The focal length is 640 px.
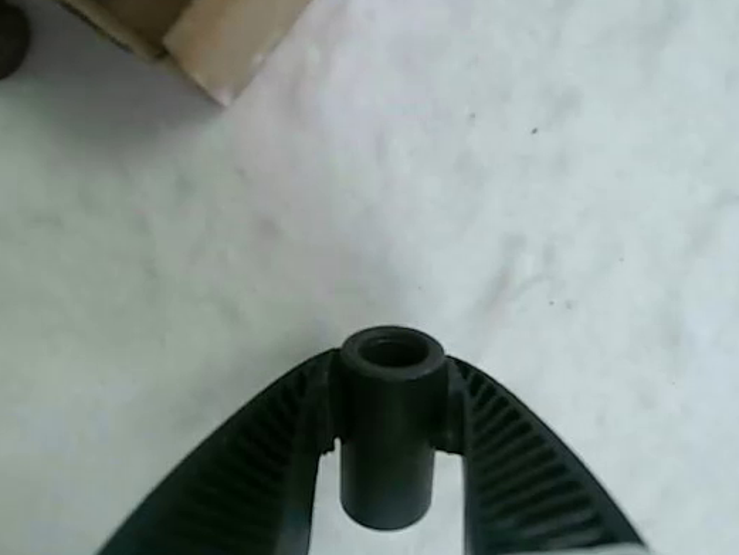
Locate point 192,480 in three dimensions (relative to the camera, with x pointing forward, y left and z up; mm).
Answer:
(99, 27, -31)

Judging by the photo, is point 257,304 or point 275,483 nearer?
point 275,483

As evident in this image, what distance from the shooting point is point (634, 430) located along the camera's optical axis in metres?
0.153

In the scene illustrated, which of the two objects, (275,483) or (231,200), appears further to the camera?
(231,200)

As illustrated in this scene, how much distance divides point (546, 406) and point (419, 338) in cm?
4.4

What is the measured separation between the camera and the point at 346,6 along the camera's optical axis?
0.146 m

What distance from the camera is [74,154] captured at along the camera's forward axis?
0.485 feet

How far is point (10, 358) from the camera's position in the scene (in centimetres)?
14.4

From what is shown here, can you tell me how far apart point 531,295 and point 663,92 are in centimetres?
6.0

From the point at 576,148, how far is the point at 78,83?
4.49 inches

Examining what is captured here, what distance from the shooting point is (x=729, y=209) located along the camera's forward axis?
157 millimetres

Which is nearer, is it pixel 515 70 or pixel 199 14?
pixel 199 14

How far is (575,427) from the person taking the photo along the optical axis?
15.3cm

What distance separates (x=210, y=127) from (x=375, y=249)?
4.5cm

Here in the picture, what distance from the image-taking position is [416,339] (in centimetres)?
13.0

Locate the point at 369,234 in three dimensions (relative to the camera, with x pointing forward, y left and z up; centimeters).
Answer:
(15.1, 0.0, 1.0)

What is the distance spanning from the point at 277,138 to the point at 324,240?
0.026 meters

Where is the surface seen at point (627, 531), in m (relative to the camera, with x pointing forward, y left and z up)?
(0.085, -0.036, -0.035)

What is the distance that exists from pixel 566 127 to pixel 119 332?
0.114 m

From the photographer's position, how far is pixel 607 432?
0.153 metres

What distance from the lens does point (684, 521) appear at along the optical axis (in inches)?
6.06
